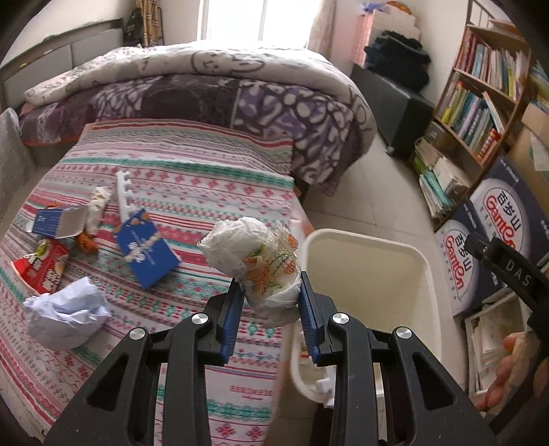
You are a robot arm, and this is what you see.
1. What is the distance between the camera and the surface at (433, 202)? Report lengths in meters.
0.687 meters.
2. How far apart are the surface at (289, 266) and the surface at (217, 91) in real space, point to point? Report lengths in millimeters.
468 millimeters.
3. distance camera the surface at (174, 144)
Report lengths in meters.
0.362 meters.
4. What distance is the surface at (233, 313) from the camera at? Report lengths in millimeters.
85 millimeters.
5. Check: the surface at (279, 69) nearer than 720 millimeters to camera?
Yep.
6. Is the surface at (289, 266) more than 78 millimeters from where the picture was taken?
Yep.
